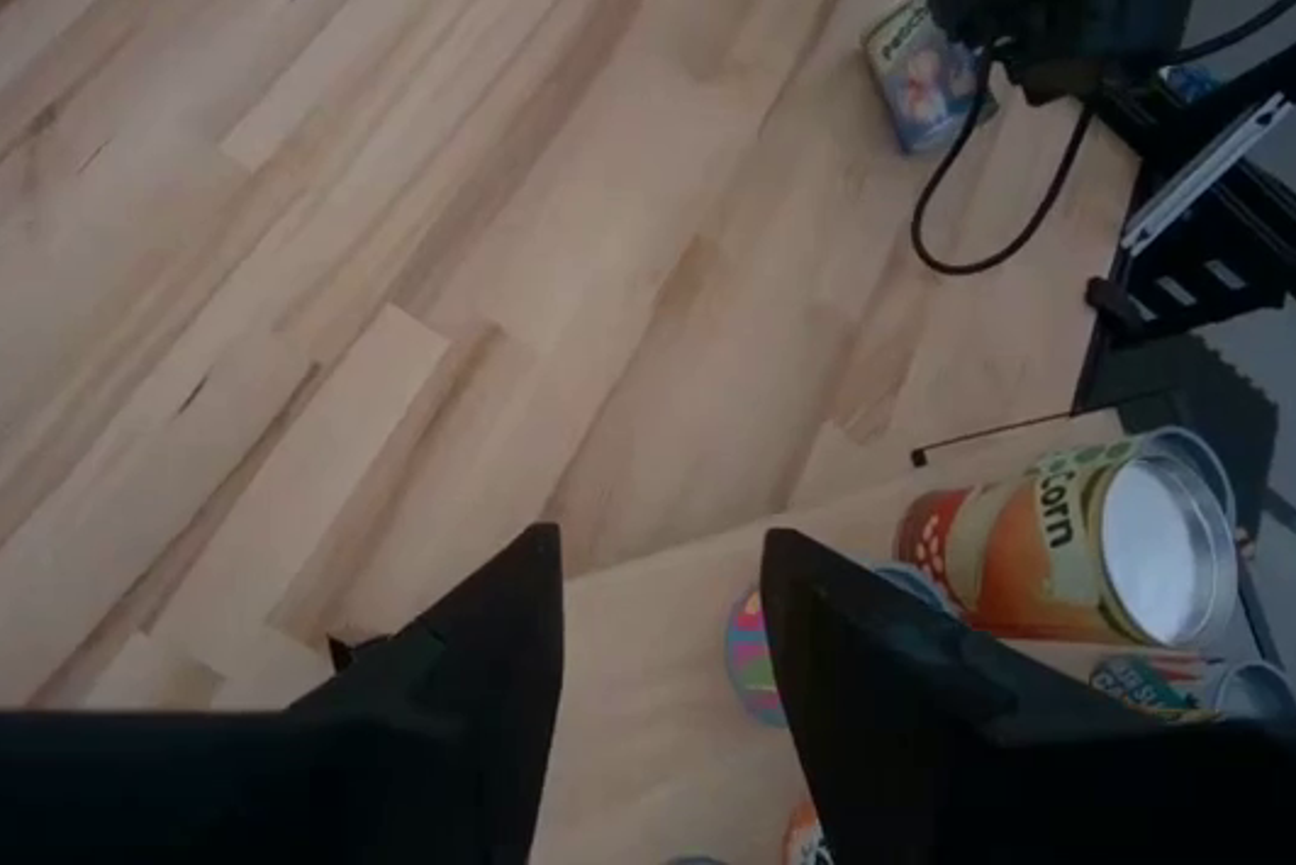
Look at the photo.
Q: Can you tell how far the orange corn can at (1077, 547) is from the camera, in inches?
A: Somewhere near 10.8 inches.
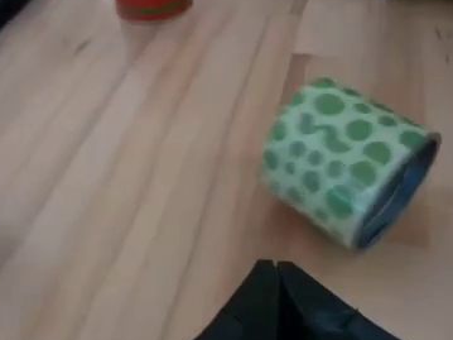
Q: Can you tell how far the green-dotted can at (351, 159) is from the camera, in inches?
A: Somewhere near 6.4 inches.
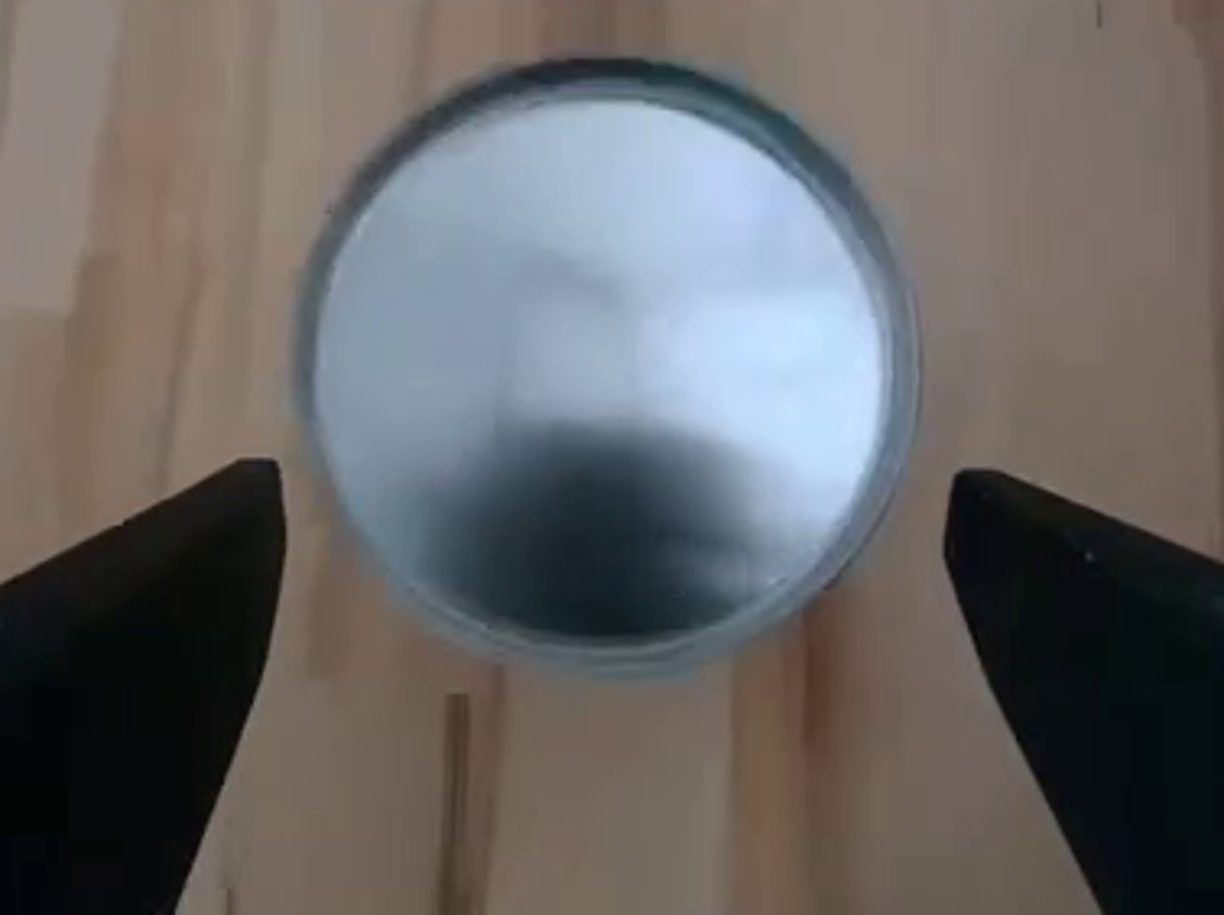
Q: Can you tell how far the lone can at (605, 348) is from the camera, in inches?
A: Somewhere near 4.6 inches.
